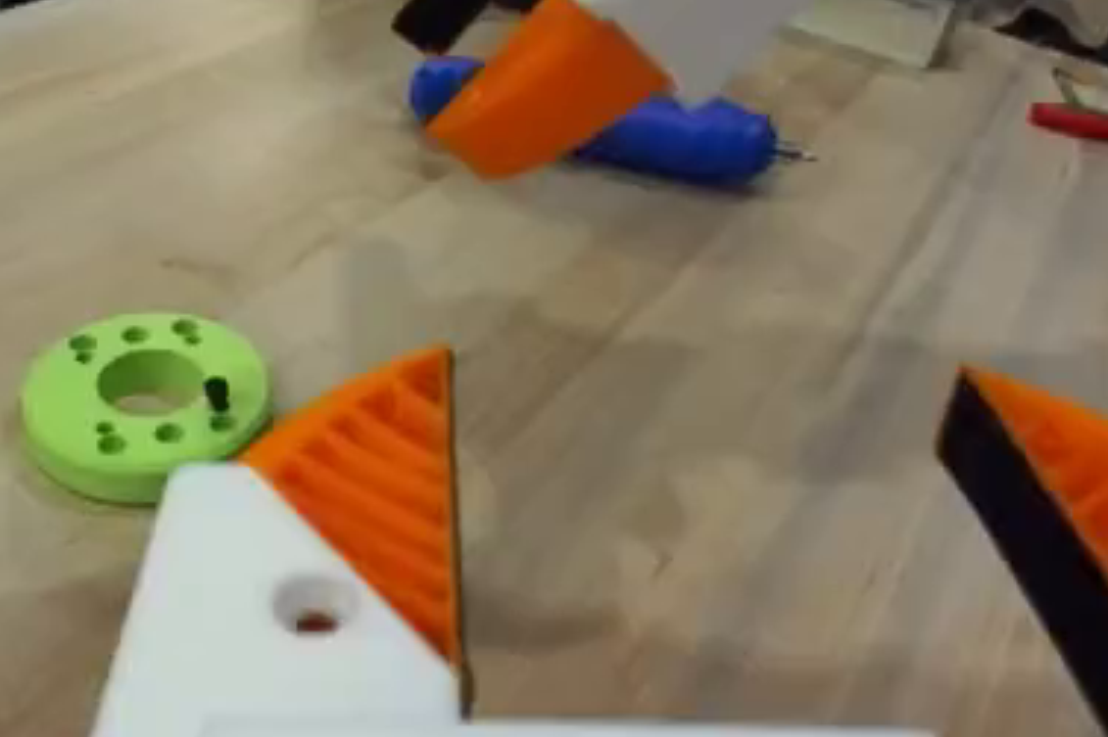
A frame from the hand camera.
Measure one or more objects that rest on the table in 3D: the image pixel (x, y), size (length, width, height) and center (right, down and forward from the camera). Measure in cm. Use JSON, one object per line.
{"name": "green plastic ring", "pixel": [121, 403], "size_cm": [8.5, 8.4, 2.3], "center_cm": [-14.9, 1.5, 38.2]}

